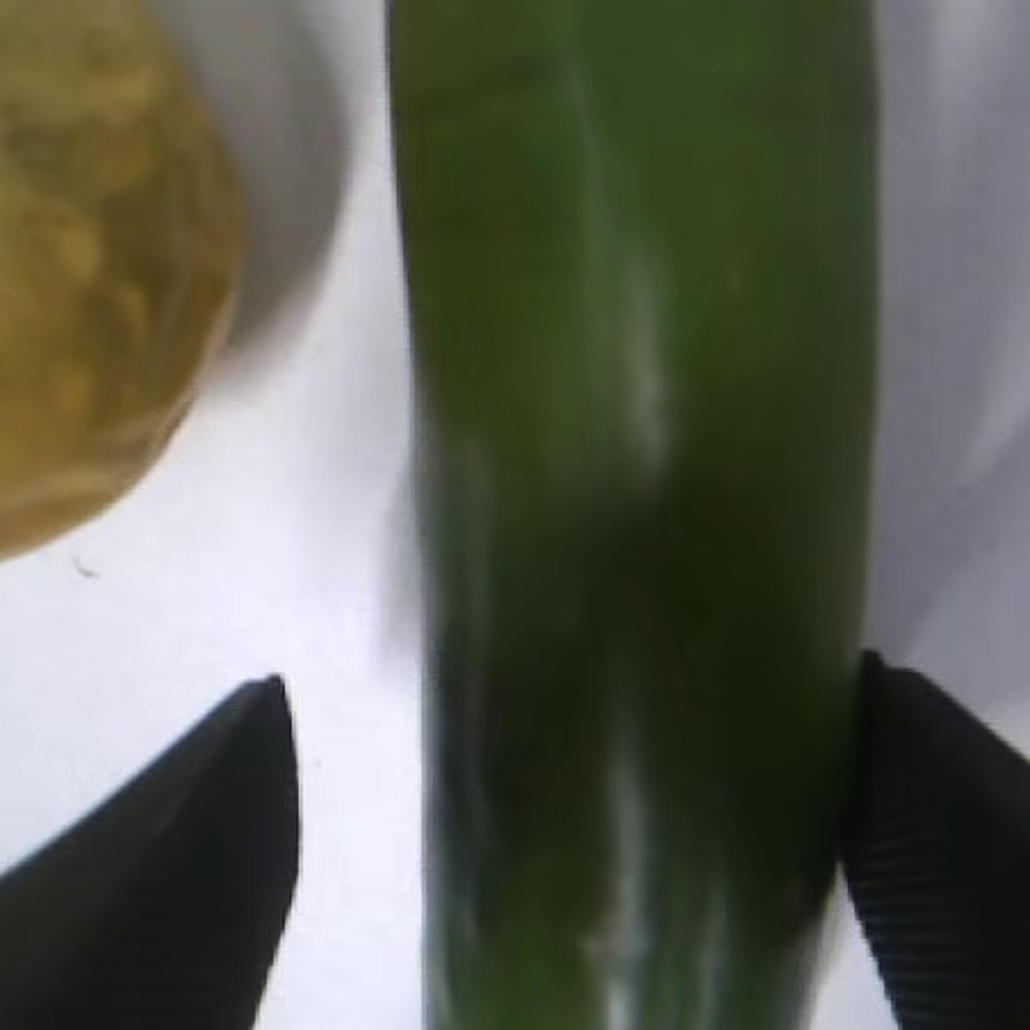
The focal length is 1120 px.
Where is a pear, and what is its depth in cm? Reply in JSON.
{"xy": [7, 274], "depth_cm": 8.9}
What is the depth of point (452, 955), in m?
0.11
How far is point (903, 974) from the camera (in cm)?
10.5
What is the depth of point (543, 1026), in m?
0.10
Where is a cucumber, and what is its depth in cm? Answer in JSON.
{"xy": [634, 456], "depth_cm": 8.7}
